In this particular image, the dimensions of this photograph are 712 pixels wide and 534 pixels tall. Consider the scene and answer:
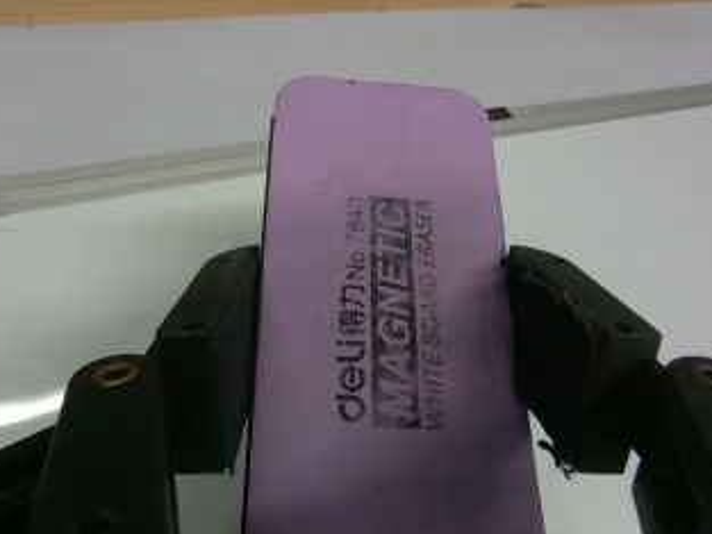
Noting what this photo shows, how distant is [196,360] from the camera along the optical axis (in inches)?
2.60

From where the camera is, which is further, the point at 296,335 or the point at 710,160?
the point at 710,160

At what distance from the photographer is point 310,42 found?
283 millimetres

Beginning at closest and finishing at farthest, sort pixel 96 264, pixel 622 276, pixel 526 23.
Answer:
1. pixel 96 264
2. pixel 622 276
3. pixel 526 23

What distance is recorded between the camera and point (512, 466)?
79 millimetres

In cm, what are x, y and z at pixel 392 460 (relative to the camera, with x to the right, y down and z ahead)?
(0.6, 3.0, 7.6)

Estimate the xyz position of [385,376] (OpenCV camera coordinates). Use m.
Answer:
(0.005, 0.018, 0.081)

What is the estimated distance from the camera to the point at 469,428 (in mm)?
80

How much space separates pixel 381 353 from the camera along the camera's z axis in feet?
0.272

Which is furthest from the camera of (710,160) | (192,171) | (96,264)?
(710,160)

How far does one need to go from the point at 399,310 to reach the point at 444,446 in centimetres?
2.3

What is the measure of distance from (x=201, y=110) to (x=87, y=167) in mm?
65

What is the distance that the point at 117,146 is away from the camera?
214 millimetres

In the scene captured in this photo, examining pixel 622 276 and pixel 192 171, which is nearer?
pixel 192 171

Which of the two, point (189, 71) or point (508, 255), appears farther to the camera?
point (189, 71)

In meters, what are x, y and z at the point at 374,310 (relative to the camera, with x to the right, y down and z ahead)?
(0.003, 0.008, 0.086)

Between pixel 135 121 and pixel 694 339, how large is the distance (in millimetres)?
266

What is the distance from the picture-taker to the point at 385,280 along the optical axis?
89 mm

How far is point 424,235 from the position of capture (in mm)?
94

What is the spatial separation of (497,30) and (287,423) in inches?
13.02

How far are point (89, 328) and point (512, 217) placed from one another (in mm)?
180

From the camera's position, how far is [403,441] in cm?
7.8

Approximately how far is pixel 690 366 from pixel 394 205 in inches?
2.10
